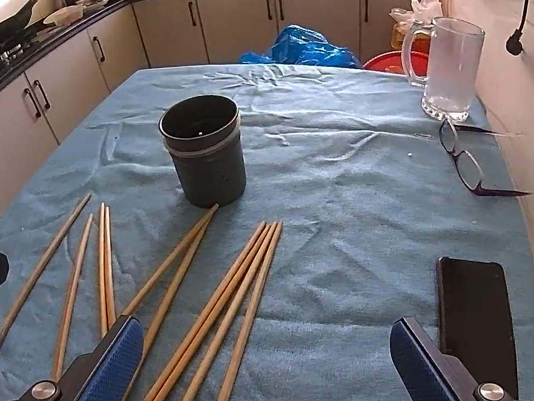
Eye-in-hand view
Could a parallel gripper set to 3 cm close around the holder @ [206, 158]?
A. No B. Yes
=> A. No
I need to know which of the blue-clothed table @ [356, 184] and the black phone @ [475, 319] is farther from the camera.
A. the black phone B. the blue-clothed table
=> B. the blue-clothed table
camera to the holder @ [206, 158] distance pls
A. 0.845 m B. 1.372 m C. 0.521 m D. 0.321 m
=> D. 0.321 m
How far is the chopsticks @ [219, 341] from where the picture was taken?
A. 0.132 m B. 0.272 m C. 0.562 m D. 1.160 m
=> B. 0.272 m
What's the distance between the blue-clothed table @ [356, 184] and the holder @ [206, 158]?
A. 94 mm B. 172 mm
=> B. 172 mm
